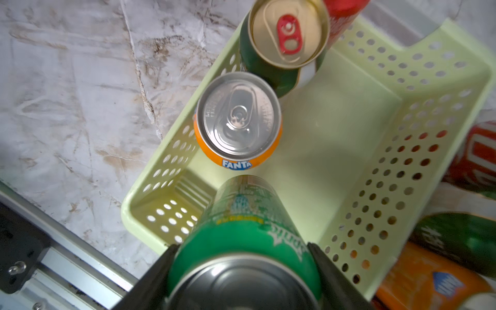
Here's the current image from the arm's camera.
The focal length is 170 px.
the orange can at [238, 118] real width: 5.6 centimetres
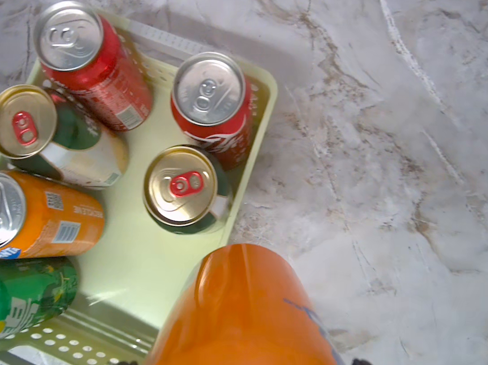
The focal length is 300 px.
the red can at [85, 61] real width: 5.8 centimetres
